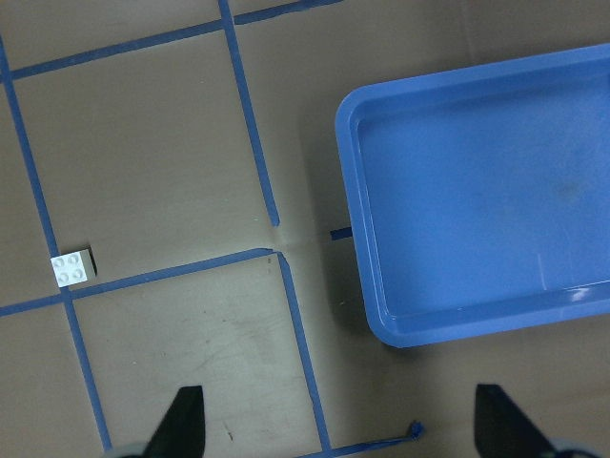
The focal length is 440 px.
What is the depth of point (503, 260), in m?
0.475
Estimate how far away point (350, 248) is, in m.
0.478
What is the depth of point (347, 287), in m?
0.481
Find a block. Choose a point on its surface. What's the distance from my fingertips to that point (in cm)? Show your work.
Where the fingertips would meet: pixel (341, 389), depth: about 16.0 cm
Block: pixel (72, 267), depth: about 48.2 cm
Forward = object depth - fingertip depth = 48.2 - 16.0 = 32.2 cm
Right of the fingertips: about -27.0 cm
Down from the fingertips: about -1.5 cm
Straight-line distance = sqrt(forward^2 + right^2 + down^2) = sqrt(32.2^2 + (-27.0)^2 + (-1.5)^2) = 42.0 cm
